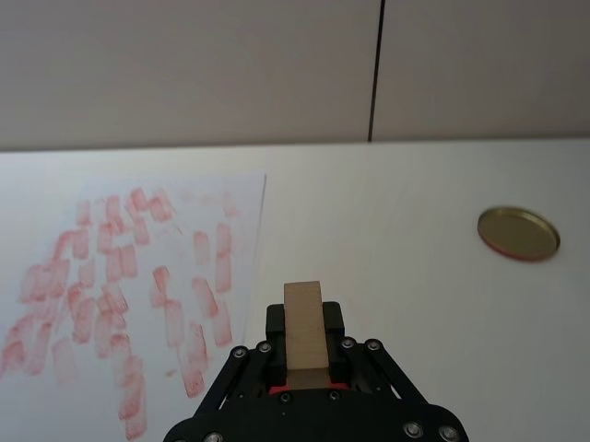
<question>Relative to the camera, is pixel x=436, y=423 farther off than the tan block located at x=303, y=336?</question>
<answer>Nope.</answer>
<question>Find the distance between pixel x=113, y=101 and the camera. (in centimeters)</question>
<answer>About 41.4 cm from the camera.</answer>
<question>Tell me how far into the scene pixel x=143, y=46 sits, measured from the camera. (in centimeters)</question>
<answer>37.0 cm, roughly.</answer>
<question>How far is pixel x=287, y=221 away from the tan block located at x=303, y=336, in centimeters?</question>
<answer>Roughly 20.5 cm.</answer>
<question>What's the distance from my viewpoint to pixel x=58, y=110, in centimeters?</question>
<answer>42.4 cm from the camera.</answer>
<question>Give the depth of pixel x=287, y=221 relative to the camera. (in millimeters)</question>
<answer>Somewhere near 350 mm.</answer>
